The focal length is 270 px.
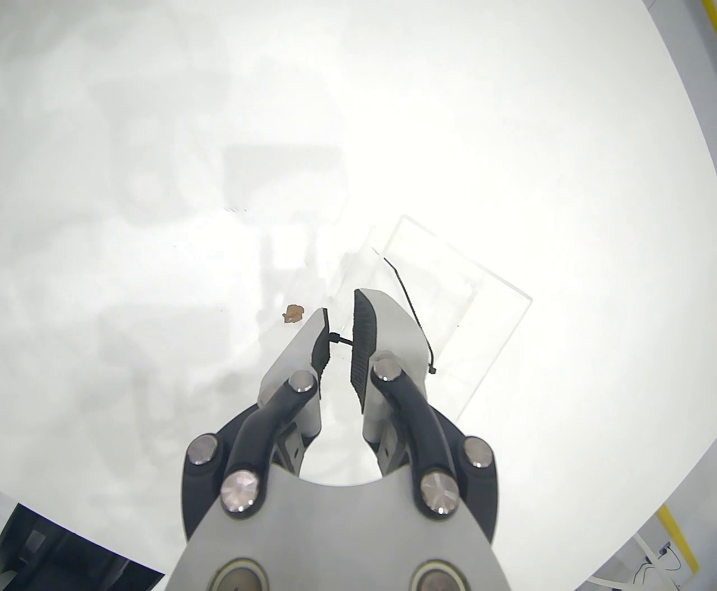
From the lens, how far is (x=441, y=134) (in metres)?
0.174

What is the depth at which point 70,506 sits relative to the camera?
16.8 cm

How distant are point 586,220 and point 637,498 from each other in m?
0.394

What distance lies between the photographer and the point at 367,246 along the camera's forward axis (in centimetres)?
17.7

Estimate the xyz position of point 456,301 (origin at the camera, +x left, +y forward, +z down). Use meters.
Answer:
(-0.074, 0.198, 0.015)

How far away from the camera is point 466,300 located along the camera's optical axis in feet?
0.654

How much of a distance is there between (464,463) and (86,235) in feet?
0.674

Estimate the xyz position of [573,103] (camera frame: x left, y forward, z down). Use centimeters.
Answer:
(-15.9, 18.9, -12.9)

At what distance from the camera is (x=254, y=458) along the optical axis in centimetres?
6.1

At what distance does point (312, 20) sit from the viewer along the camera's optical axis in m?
0.149

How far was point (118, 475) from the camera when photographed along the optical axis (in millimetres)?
173

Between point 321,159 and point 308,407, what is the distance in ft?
0.453

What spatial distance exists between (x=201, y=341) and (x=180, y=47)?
16.5 cm

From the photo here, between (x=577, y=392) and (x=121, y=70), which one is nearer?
(x=121, y=70)

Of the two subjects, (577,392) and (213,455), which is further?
(577,392)

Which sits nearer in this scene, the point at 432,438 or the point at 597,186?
the point at 432,438

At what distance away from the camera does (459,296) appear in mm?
198
